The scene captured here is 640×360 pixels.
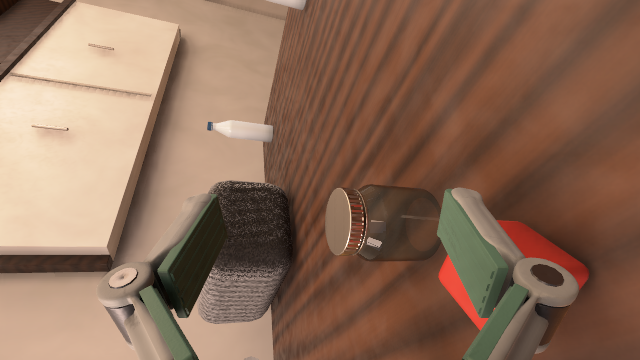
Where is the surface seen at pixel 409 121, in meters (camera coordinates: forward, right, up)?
(0.329, 0.097, 0.064)

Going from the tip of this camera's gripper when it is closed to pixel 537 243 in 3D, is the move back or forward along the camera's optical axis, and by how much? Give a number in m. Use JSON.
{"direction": "forward", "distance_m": 0.036}

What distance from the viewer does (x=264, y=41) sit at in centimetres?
276.4

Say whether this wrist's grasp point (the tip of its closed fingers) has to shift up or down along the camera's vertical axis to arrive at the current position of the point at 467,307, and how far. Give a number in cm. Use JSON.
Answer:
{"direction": "down", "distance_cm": 5.9}

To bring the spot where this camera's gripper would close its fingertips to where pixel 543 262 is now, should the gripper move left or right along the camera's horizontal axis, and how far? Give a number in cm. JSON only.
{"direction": "right", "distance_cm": 6.1}

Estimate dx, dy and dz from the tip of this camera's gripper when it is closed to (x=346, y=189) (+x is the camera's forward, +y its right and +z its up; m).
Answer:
(0.125, 0.018, 0.007)

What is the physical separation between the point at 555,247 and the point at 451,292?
0.207 ft

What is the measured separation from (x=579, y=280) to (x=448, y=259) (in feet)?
0.209

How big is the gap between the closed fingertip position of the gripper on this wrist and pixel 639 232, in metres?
0.149

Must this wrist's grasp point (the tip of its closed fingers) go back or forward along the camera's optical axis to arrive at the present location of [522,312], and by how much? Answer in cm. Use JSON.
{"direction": "back", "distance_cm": 5.9}

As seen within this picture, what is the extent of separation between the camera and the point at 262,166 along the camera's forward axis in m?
1.748

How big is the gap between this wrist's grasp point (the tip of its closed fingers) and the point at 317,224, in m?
0.463

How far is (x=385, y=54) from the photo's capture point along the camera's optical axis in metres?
0.391

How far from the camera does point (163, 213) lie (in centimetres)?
137.8

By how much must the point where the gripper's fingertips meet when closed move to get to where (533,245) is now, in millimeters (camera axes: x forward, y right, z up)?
(33, 114, -22)

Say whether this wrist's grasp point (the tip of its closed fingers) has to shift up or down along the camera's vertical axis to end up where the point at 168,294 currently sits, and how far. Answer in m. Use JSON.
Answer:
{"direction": "down", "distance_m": 0.023}

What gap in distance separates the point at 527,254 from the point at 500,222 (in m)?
0.032

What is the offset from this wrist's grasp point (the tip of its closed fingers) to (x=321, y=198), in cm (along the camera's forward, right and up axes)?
(44.6, -0.2, -2.1)

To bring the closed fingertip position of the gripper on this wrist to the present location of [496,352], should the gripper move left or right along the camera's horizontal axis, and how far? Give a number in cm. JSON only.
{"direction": "right", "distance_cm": 3.5}

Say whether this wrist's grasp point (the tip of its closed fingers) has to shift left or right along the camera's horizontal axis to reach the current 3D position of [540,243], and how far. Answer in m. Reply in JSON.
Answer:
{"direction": "right", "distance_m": 0.121}
